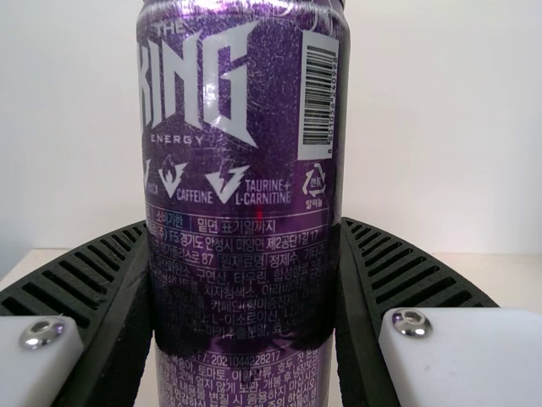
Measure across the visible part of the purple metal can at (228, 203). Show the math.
Actual size ≈ 5.2 cm
Edge pixels: (146, 203), (340, 203)
Size in pixels = 340 - 146 = 194 px
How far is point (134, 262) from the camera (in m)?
0.095
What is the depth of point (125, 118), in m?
0.225
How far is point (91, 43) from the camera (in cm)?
20.3
